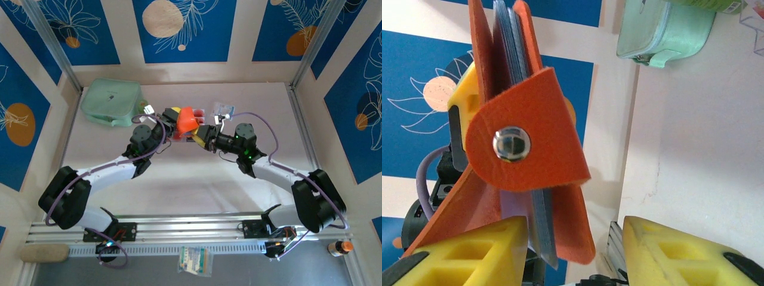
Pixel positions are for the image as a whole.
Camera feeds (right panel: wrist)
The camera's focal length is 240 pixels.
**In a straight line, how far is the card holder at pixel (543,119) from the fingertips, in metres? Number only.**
0.050

